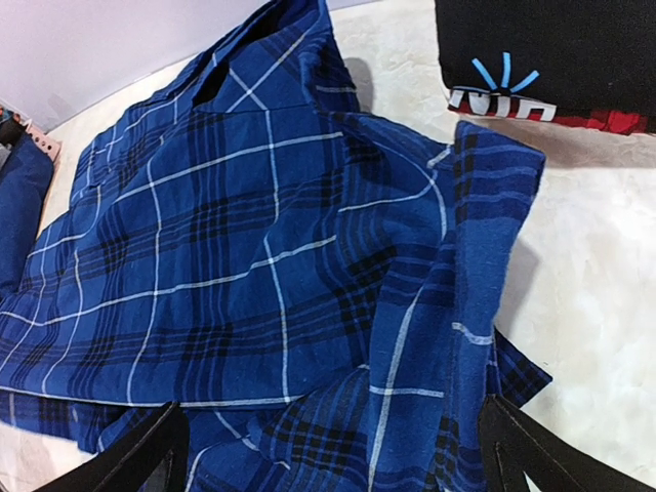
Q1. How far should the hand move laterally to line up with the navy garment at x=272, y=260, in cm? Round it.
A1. Left by 4 cm

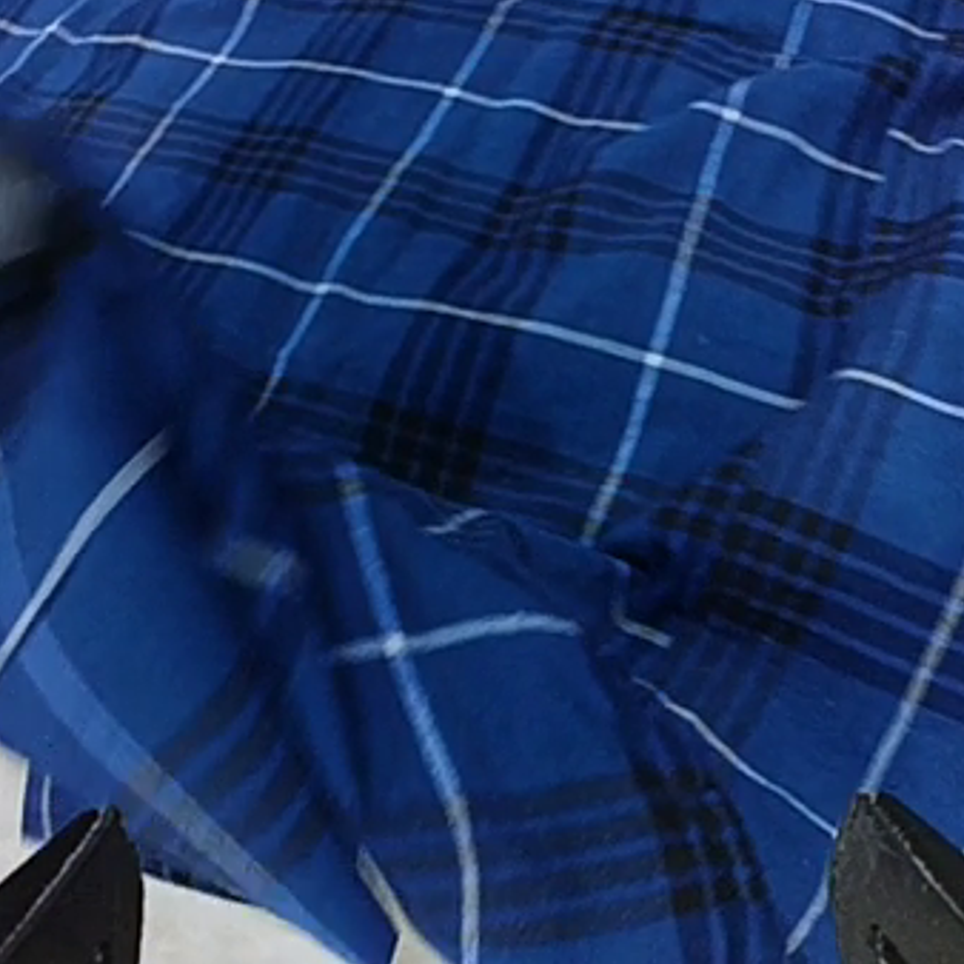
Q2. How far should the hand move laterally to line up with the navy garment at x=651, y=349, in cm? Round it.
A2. Right by 6 cm

